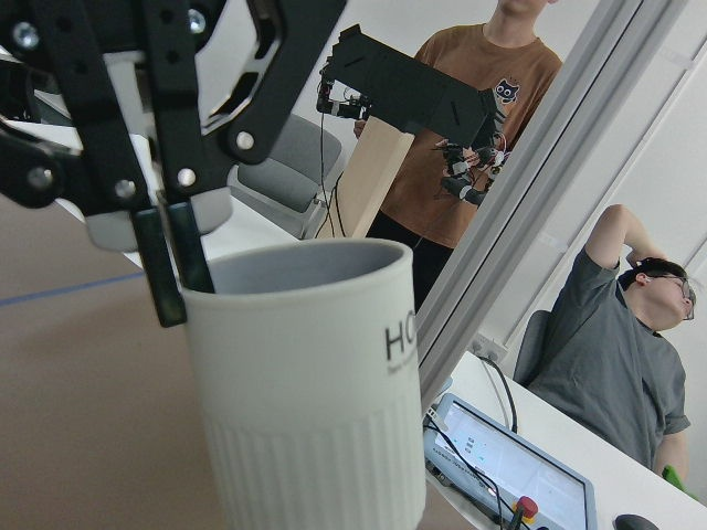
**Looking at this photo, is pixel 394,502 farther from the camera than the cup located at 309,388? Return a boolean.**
True

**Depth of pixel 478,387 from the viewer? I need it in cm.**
111.4 cm

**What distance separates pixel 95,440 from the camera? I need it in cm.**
45.5 cm

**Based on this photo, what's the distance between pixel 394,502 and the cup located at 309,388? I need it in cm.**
6.0 cm

